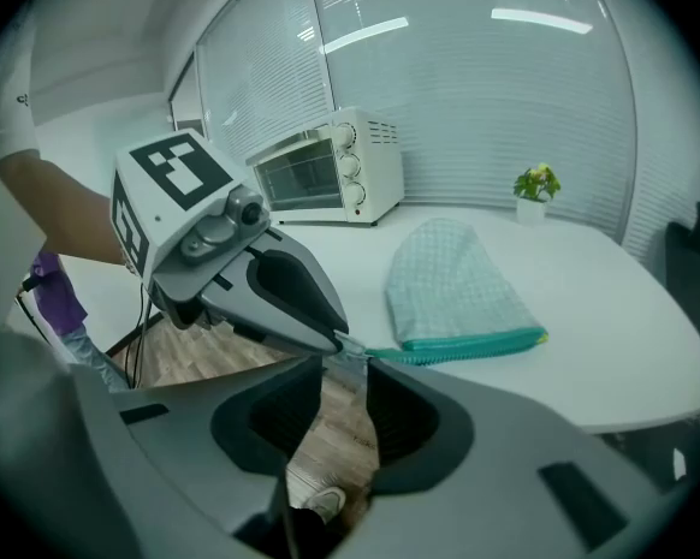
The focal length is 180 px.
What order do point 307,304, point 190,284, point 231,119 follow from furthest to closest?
point 231,119 → point 307,304 → point 190,284

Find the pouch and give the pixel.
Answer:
(451, 286)

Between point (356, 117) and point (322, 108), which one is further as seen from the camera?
point (322, 108)

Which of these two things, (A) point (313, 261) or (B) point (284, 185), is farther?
(B) point (284, 185)

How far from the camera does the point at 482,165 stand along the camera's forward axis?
0.425 meters

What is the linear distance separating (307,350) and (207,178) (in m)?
0.131

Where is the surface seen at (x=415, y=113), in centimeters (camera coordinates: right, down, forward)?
(21.1, -51.8, 43.0)

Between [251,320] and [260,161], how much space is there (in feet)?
1.708

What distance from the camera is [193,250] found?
83 millimetres

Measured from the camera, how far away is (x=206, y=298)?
0.281 ft

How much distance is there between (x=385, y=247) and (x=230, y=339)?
143.7 centimetres

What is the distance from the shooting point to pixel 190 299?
8.1cm

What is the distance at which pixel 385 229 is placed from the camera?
1.387 ft

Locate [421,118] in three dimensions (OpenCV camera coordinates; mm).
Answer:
(228, -500, 431)

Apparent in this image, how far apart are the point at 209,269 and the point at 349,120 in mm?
371

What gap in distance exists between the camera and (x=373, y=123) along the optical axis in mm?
323

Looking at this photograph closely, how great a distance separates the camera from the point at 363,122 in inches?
11.65

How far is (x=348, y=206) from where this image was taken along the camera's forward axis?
0.410m
